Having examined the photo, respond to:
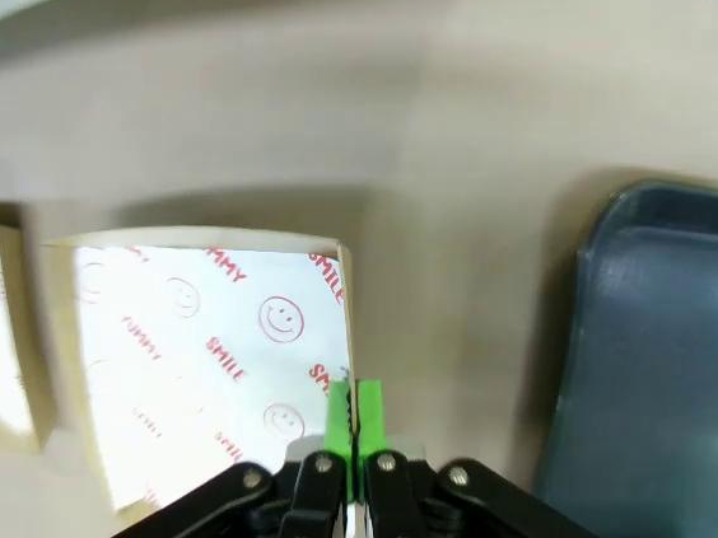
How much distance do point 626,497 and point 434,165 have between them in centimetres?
20.2

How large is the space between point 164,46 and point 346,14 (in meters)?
0.082

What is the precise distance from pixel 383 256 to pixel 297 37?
9.7 centimetres

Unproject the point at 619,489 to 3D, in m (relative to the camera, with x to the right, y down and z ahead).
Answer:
(0.139, 0.115, 0.199)

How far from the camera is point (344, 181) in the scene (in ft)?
0.601

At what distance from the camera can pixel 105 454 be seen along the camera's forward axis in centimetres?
19.1

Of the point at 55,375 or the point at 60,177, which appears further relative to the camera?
the point at 55,375

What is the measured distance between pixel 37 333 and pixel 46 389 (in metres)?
0.036

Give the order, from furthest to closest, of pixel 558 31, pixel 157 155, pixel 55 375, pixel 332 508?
1. pixel 55 375
2. pixel 157 155
3. pixel 558 31
4. pixel 332 508

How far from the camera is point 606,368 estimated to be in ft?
0.612

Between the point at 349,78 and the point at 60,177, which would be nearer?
the point at 349,78

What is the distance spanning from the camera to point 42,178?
0.649 feet

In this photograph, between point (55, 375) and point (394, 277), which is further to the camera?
point (55, 375)

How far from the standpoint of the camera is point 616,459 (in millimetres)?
195

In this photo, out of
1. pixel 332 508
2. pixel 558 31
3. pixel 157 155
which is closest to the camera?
pixel 332 508

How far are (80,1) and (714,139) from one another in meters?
0.309

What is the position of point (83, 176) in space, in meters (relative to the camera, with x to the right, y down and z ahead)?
(-0.134, -0.046, 0.195)

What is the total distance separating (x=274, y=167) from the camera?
0.185m

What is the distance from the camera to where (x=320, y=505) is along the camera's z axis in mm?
84

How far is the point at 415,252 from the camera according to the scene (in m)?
0.187

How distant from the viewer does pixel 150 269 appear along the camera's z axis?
161mm

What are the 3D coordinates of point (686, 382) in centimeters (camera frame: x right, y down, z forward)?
(16.2, 5.4, 18.3)

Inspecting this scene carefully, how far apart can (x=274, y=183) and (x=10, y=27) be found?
0.190 meters
